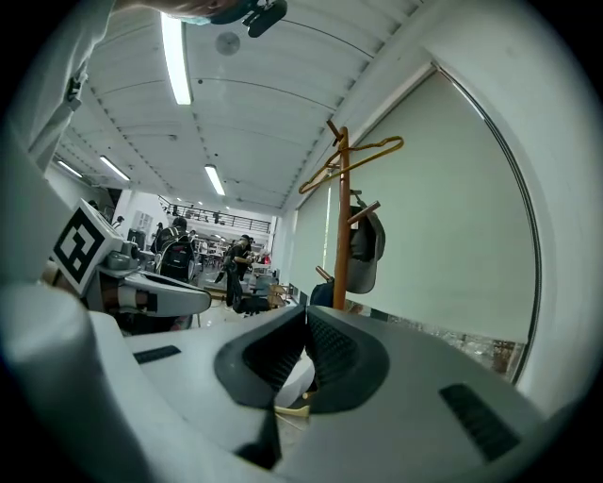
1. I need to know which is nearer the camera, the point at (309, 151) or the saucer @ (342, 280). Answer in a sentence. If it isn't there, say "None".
None
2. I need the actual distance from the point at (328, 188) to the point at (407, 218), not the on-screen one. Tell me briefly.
Approximately 5 ft.
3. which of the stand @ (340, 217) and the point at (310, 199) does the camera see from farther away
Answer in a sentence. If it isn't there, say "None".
The point at (310, 199) is further.
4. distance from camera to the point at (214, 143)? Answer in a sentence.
Its depth is about 6 ft.
